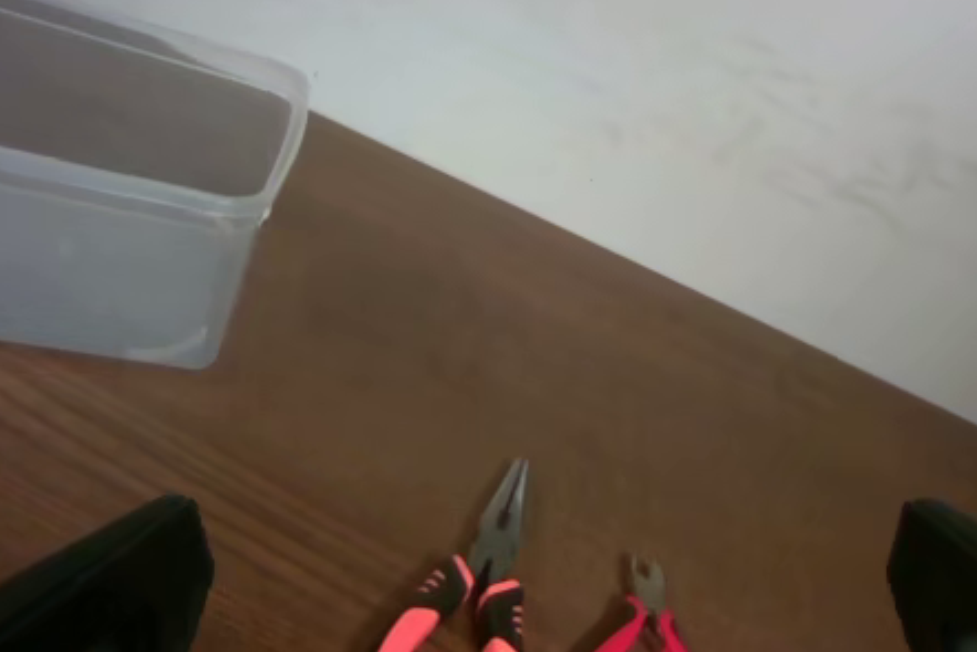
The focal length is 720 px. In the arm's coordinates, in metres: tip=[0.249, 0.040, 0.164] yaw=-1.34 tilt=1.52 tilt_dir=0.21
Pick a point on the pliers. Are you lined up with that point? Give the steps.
Pliers: pixel (478, 584)
Spot straight below the gripper: below the image
Offset right in the image ≈ 0.036 m
Offset up in the image ≈ 0.126 m
Image right, in the arm's axes = (cos(yaw), sin(yaw)) = (cos(-1.34), sin(-1.34)) = (0.229, -0.973)
Image up, in the arm's axes = (-sin(yaw), cos(yaw)) = (0.973, 0.229)
Move = offset right × image right + offset up × image up = 0.036 × (0.229, -0.973) + 0.126 × (0.973, 0.229) = (0.131, -0.006) m
New position = tip + move = (0.249, 0.040) + (0.131, -0.006) = (0.380, 0.034) m
Length of the move = √(0.131² + (-0.006)²) = 0.131 m
Lined up (within 0.02 m)? 0.131 ≥ 0.02, so no
